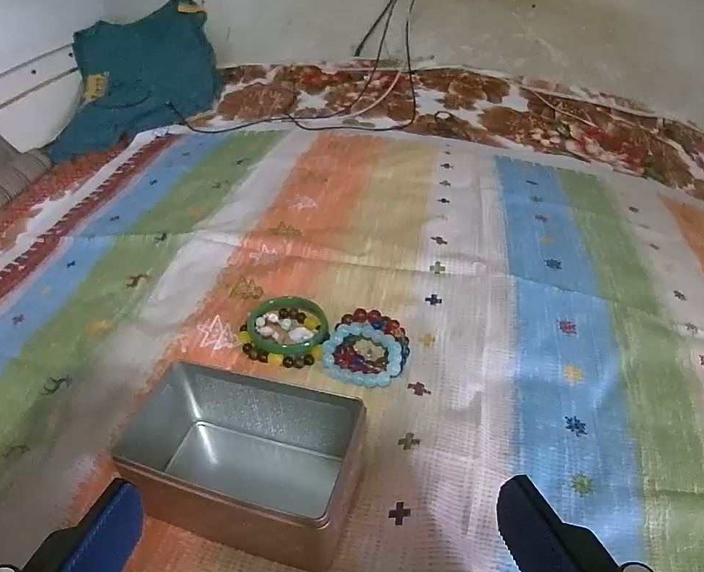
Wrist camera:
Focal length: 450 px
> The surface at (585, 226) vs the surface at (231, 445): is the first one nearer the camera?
Nope
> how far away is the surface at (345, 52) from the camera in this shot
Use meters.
1.071 meters
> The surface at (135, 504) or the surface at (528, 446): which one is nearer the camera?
The surface at (135, 504)
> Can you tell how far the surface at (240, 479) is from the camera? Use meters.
0.282 meters
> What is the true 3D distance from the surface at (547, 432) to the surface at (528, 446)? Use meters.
0.025 meters
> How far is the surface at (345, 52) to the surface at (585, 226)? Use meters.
0.794 meters
